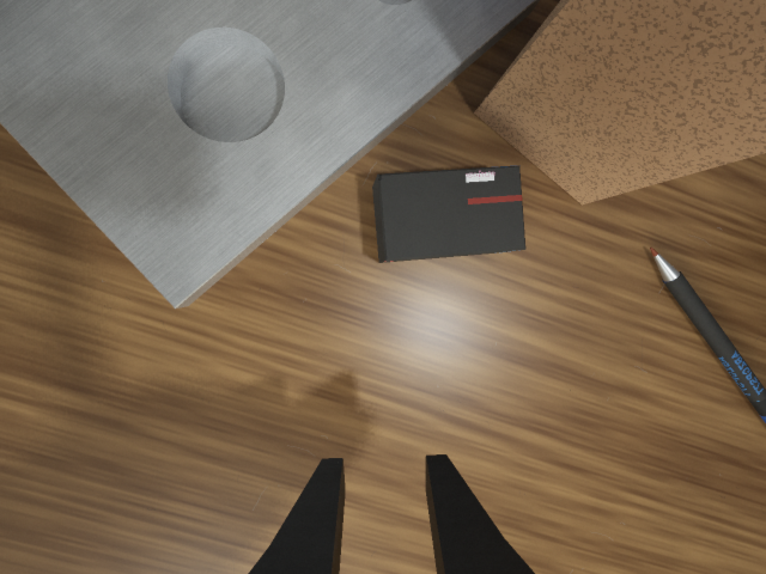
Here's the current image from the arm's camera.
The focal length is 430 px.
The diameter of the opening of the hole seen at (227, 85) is 0.046 m.
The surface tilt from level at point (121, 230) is 0 deg.
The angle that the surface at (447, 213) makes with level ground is 0 deg.
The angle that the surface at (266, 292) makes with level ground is 0 deg.
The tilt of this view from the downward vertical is 7 deg.
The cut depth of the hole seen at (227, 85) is 0.015 m.
